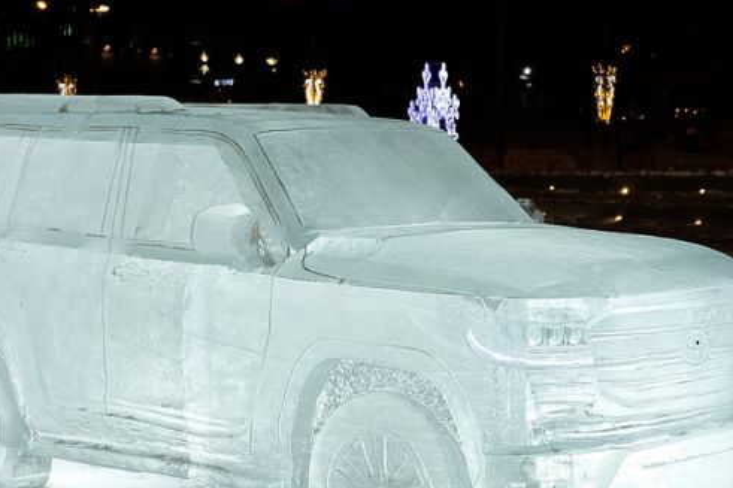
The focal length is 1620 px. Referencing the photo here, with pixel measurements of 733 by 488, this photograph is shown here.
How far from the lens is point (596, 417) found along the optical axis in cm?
613

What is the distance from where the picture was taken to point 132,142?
768 centimetres

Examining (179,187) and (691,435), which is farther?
(179,187)

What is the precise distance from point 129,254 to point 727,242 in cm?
1597

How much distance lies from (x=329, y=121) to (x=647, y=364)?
2271 millimetres

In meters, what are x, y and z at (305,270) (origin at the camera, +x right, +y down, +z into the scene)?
(-0.25, 0.11, 6.76)

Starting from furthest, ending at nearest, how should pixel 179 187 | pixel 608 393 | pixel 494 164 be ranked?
pixel 494 164 > pixel 179 187 > pixel 608 393

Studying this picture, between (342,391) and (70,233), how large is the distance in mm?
1874

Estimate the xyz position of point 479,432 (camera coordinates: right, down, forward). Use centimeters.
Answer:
(42, 70, 606)

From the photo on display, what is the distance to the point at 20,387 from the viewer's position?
7989 mm

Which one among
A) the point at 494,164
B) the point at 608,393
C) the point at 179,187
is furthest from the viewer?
the point at 494,164

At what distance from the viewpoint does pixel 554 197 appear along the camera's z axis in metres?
32.5

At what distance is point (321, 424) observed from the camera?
22.1ft

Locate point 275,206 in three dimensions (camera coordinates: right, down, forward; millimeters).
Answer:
(-397, -162, 7078)

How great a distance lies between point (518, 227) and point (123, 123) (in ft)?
6.41

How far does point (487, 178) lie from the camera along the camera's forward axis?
27.1 ft

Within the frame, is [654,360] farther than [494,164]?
No

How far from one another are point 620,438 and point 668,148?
53.5 meters

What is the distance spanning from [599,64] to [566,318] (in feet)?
158

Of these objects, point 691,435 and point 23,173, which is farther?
point 23,173

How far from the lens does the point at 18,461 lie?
8.20m

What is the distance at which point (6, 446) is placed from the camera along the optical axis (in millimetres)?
8105

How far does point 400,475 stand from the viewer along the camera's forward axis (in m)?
6.35
